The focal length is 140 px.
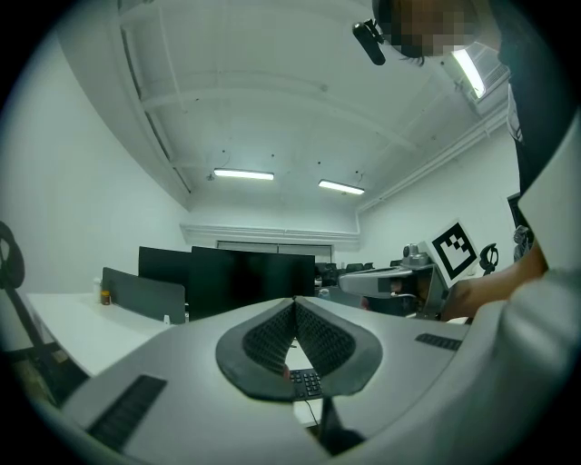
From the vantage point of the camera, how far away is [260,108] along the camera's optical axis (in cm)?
182.3

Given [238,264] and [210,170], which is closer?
[238,264]

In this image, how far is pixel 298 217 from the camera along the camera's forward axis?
3.966 m

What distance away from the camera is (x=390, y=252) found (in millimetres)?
3049

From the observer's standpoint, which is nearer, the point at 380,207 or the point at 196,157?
the point at 196,157

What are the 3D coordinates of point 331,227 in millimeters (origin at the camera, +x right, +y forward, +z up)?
(1215, 4110, 84)

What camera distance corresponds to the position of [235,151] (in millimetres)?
2646

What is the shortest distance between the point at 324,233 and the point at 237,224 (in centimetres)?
248.9

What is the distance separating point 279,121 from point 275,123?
8.7 centimetres

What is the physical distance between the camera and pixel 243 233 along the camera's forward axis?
3.560 m

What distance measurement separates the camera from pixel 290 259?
0.692m

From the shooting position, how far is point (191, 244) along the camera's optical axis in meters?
3.295

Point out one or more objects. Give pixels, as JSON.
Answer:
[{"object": "keyboard", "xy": [304, 383]}]

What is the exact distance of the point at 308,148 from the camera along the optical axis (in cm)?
265.5

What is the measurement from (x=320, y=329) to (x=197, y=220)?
168.16 inches

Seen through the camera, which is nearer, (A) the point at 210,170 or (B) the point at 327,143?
(B) the point at 327,143

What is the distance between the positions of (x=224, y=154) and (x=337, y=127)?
2.447m

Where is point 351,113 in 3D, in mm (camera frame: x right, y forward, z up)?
(985, 1760, 1925)
